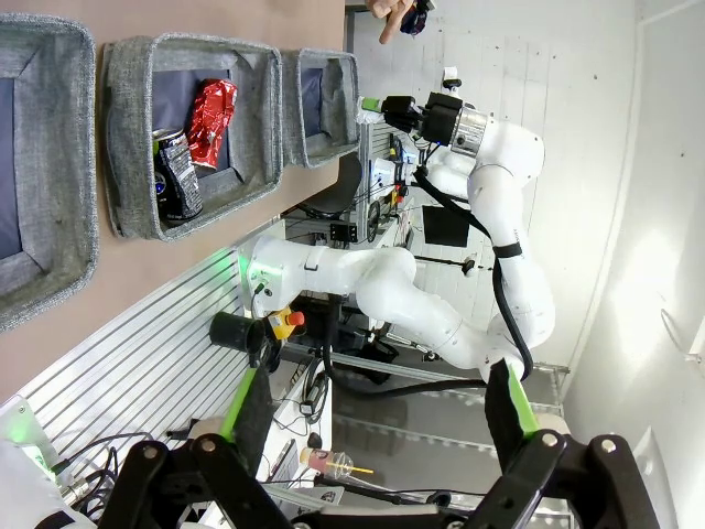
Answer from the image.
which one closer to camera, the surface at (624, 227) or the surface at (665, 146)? surface at (665, 146)
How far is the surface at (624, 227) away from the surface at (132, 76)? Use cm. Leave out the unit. 348
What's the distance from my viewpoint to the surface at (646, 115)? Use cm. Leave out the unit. 240
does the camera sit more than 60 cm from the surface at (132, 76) Nope
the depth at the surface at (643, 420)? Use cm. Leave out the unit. 187
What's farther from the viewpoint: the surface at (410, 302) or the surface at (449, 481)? surface at (449, 481)
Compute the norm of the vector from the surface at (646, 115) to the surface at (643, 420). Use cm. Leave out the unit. 228
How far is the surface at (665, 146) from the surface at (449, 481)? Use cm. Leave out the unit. 297
